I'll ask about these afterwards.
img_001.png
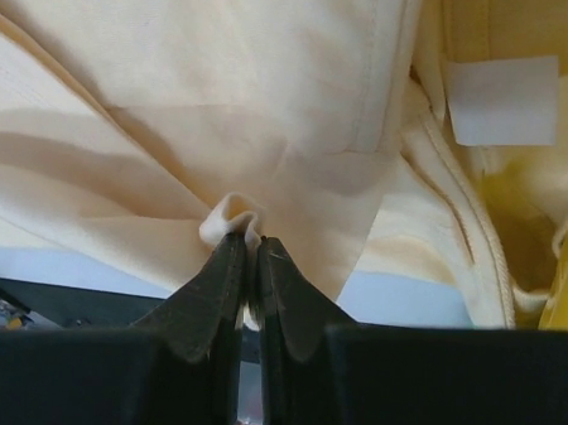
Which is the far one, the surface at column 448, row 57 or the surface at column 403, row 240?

The surface at column 403, row 240

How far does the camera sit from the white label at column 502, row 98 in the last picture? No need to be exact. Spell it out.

Five inches

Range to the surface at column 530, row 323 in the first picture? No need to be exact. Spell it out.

Seven inches

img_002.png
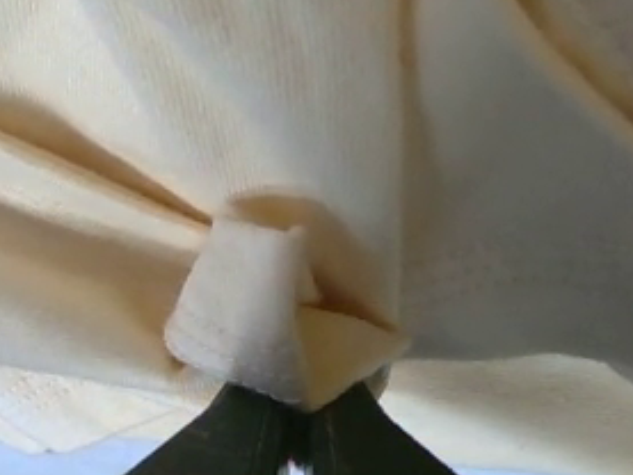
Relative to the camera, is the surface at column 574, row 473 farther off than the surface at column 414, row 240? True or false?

True

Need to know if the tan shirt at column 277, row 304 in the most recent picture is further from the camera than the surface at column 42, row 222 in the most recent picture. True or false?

False

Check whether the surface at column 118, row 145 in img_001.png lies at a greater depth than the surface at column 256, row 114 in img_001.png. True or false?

True

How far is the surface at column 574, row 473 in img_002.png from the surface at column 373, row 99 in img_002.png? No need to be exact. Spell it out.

Four inches

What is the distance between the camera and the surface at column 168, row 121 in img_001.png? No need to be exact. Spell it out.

Seven inches

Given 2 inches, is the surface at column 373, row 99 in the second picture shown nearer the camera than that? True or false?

False

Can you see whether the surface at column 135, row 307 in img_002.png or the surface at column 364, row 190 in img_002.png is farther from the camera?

The surface at column 135, row 307 in img_002.png

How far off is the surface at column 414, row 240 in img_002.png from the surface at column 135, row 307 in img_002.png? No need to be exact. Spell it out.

Two inches

